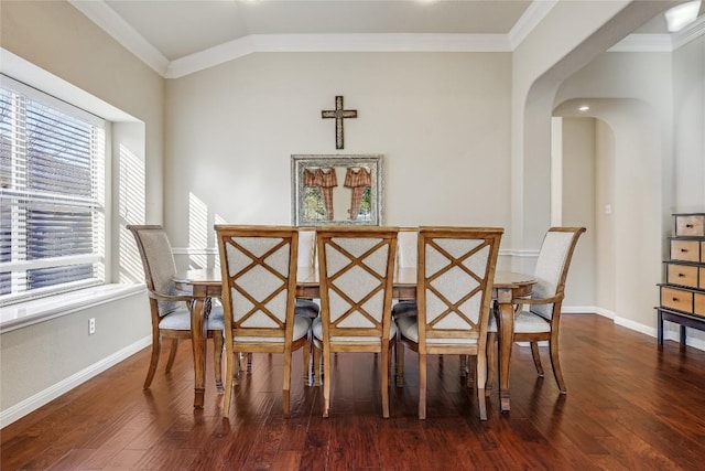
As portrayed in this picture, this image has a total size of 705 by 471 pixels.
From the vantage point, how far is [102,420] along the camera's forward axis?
2.19 m

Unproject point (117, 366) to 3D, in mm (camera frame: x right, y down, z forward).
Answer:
(-1812, 1010, 3090)

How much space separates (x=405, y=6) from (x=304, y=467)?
3.56m

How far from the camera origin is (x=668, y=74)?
3.96 metres

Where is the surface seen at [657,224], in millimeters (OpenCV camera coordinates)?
(3055, -110, 4023)

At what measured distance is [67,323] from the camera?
8.72 ft

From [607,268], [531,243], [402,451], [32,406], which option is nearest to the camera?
[402,451]

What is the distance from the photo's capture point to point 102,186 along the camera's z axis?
11.6 ft

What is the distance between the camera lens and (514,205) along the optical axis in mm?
4035

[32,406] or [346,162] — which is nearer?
[32,406]

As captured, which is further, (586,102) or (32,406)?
(586,102)

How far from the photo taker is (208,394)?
2.56m

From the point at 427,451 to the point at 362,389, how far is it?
0.81 meters

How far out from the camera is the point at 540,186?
3838 millimetres

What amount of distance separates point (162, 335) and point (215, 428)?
784 mm

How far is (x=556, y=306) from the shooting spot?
2.51m

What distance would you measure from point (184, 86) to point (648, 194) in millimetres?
4918

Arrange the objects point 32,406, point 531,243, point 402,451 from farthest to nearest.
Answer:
point 531,243
point 32,406
point 402,451

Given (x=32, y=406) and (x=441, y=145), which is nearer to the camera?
(x=32, y=406)

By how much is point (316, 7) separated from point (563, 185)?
3642 millimetres

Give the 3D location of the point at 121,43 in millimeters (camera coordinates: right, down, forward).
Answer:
(-1956, -1625, 3400)

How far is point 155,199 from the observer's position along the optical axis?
4.00 metres

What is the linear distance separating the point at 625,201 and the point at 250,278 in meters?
4.24
